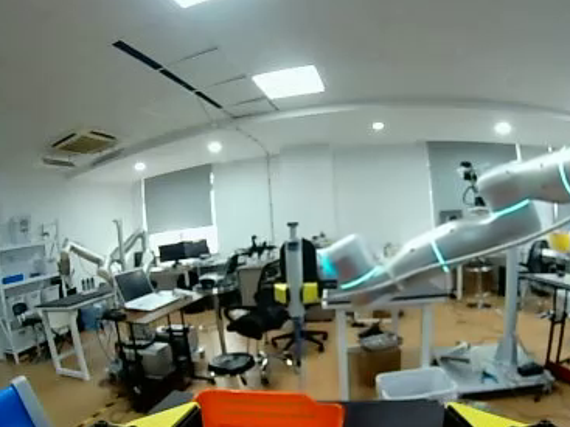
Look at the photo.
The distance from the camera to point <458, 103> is 3336 millimeters.
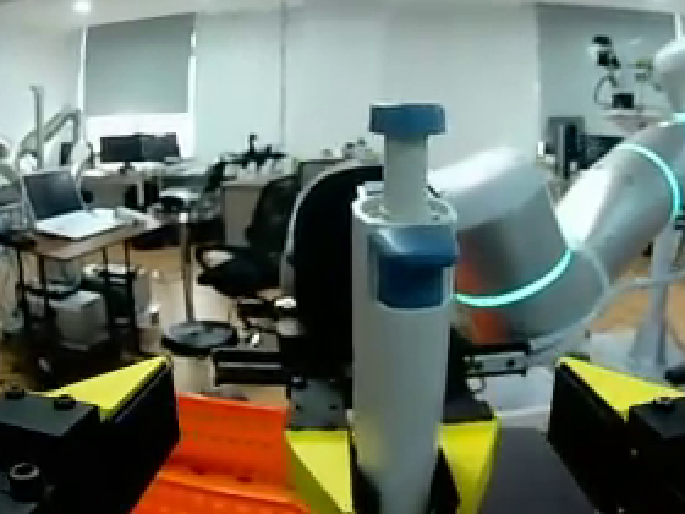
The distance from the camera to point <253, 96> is 5142 millimeters.
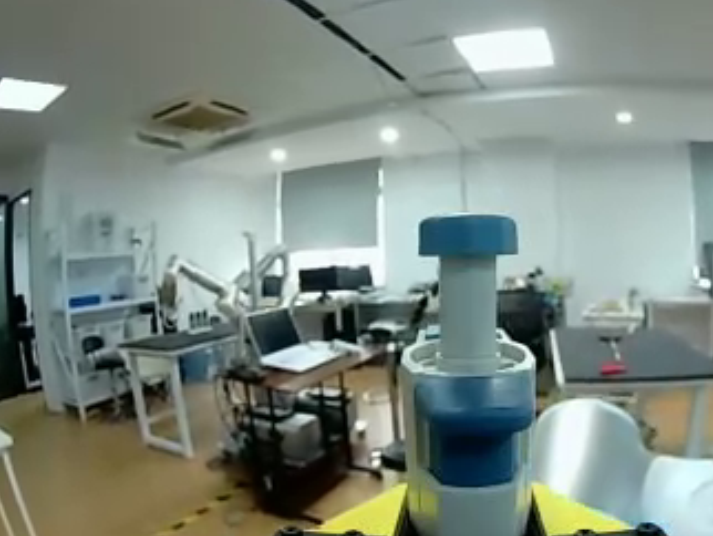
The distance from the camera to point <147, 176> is 4902 millimeters.
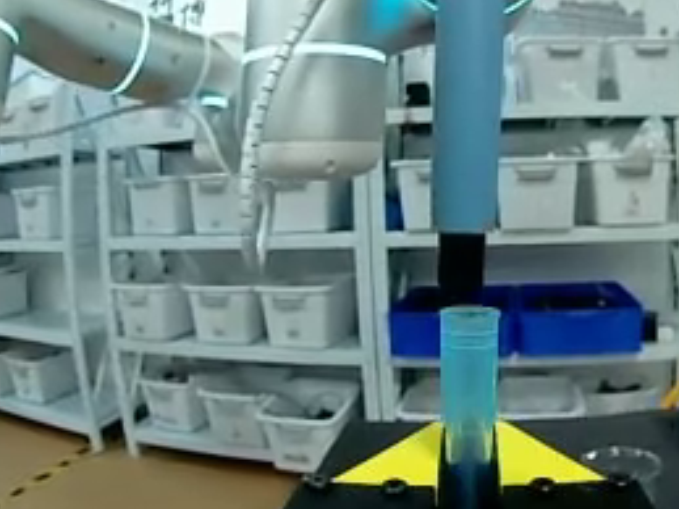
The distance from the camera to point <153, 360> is 2579 millimeters.
